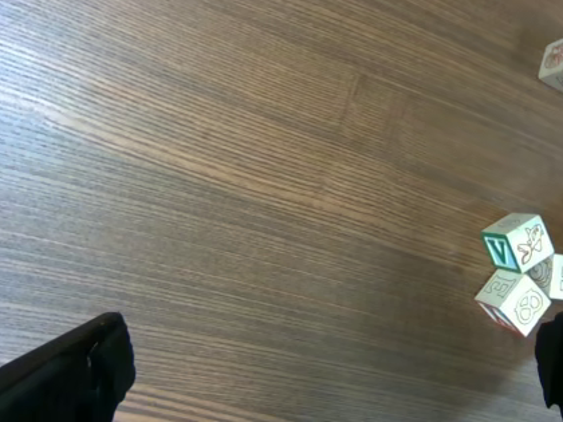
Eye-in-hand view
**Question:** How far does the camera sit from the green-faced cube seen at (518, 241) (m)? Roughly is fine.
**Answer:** 0.28

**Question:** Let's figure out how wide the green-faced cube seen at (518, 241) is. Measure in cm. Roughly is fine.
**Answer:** 4

